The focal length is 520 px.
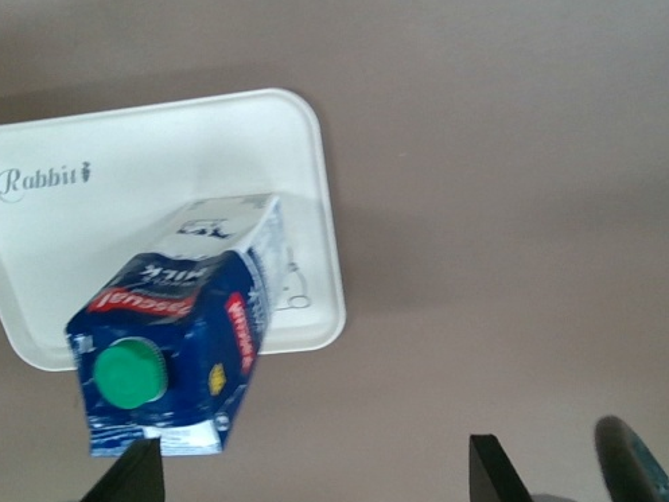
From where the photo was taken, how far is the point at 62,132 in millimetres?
411

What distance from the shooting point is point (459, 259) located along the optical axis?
427 mm

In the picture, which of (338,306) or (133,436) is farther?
(338,306)

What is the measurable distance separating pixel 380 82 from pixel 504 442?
349 millimetres

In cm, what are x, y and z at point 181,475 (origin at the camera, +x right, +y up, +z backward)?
(-15.7, -23.0, -53.4)

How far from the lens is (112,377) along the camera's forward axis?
242 millimetres

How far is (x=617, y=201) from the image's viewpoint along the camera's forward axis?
399mm

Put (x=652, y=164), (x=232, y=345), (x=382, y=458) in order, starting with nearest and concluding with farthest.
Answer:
(x=232, y=345) → (x=652, y=164) → (x=382, y=458)

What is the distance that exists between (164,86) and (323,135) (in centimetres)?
12.5

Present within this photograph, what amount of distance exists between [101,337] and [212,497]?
361 mm

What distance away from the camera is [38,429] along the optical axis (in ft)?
1.71

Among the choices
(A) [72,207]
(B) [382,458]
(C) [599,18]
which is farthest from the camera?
(B) [382,458]

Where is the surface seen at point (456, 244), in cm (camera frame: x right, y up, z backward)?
(10.0, 0.5, -42.3)

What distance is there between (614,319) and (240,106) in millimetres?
354

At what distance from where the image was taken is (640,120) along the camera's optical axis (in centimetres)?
37.7

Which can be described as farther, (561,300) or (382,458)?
(382,458)

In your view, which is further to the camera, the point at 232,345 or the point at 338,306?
the point at 338,306

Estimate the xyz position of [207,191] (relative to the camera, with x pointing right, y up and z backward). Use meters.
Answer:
(-0.100, 0.047, -0.418)

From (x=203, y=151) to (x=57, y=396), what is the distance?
291 mm

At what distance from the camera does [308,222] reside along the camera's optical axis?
1.380ft

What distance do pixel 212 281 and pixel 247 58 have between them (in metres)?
0.19

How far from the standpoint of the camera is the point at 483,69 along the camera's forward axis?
1.227 ft

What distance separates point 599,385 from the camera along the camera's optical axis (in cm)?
45.9
